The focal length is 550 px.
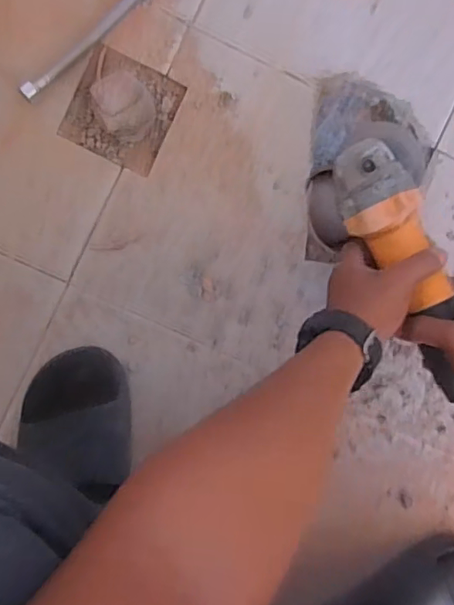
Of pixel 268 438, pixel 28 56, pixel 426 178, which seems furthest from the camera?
pixel 426 178

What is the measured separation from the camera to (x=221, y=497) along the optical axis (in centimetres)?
31.5

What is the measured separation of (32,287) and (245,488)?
33.9 centimetres

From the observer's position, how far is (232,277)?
58.7 cm

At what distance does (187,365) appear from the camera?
1.963 ft

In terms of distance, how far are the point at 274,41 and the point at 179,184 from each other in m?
0.184

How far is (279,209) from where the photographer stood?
0.582 metres

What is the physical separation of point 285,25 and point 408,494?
532 mm

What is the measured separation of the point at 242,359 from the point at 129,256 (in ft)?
0.532

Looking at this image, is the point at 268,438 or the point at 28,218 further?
the point at 28,218

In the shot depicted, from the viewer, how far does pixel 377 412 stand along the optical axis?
0.627 meters

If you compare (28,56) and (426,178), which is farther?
(426,178)

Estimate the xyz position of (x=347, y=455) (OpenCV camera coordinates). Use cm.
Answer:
(13.2, 16.3, 63.3)

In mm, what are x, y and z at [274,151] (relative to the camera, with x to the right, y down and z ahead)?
(51, -164, 575)

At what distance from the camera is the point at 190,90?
55.7 cm

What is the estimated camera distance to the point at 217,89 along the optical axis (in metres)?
0.558

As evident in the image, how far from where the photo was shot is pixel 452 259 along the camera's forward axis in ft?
2.016

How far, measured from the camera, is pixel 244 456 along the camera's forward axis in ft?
1.123

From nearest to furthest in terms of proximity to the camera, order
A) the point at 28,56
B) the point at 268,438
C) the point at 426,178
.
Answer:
the point at 268,438
the point at 28,56
the point at 426,178

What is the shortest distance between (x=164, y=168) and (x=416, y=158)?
0.265 metres

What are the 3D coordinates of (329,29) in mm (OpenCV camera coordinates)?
(111, -295, 559)

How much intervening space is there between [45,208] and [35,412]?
20.2 centimetres
